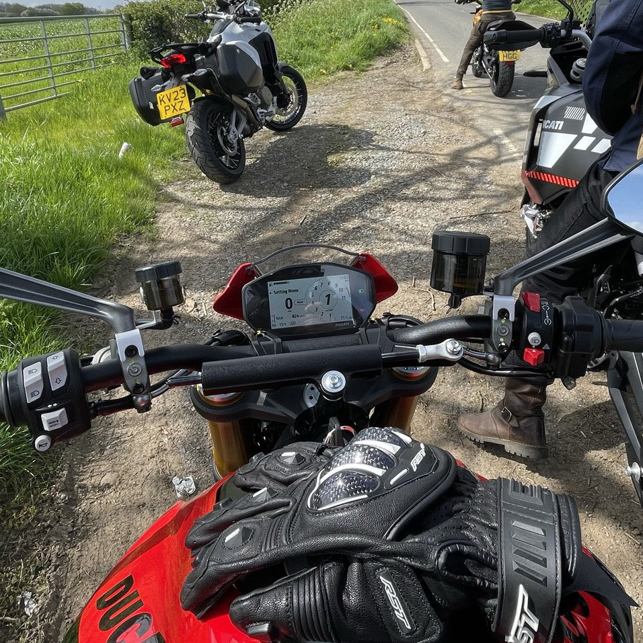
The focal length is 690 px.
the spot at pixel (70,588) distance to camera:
1121 mm
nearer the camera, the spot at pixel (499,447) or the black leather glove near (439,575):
The black leather glove near (439,575)
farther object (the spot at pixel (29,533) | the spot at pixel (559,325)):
The spot at pixel (29,533)
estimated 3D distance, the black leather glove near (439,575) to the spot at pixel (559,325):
262 mm
